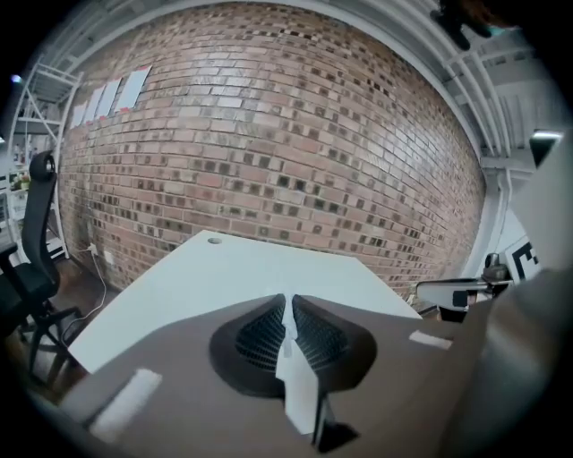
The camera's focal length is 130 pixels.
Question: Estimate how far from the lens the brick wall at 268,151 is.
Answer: 0.521 m

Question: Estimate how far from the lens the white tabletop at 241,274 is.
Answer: 0.355 m

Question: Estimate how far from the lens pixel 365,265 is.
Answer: 0.751 m

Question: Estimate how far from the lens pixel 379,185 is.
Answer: 0.624 m

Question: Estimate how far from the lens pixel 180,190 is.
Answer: 0.512 m

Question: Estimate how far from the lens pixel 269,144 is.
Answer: 0.513 m

